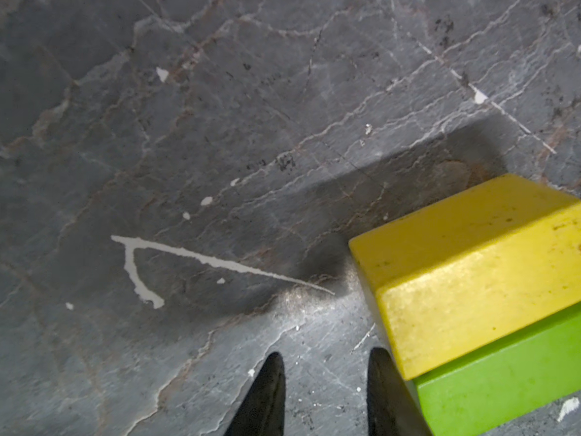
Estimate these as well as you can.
With respect to the gripper tips, the lateral displacement of the green brick @ (529, 368) is 58 mm to the right.
The distance from the fingertips to the yellow brick @ (480, 264) is 52 mm.
